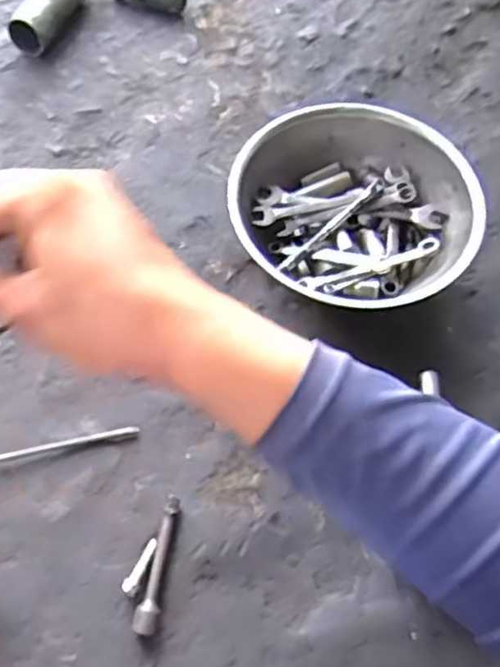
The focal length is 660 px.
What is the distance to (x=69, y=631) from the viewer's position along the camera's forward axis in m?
0.58

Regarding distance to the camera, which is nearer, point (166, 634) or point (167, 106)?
point (166, 634)

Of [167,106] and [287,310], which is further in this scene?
[167,106]

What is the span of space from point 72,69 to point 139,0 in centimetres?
14.8

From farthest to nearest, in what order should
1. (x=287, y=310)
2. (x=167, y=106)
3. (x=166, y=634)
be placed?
(x=167, y=106) → (x=287, y=310) → (x=166, y=634)

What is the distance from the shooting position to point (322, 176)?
31.46 inches

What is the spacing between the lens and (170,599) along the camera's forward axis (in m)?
0.61

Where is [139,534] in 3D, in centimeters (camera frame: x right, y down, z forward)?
(-11.0, 19.9, 63.0)

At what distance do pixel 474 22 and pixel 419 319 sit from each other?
0.47 meters

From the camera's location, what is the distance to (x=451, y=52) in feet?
3.16

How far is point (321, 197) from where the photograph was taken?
0.78 metres

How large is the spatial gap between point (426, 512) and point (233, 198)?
0.49 m

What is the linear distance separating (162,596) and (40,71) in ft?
2.24

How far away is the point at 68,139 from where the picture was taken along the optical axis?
0.82 meters

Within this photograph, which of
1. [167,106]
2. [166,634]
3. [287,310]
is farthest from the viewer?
[167,106]

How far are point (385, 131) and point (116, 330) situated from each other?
0.61 meters

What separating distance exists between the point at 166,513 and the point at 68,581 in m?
0.11

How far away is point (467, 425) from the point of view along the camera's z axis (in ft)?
0.96

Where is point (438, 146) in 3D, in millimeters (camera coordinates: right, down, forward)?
(202, -202, 765)

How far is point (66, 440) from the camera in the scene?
26.18 inches

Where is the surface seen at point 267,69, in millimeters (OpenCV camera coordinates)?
(18, -348, 904)

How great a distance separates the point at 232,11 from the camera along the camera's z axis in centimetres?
95.7
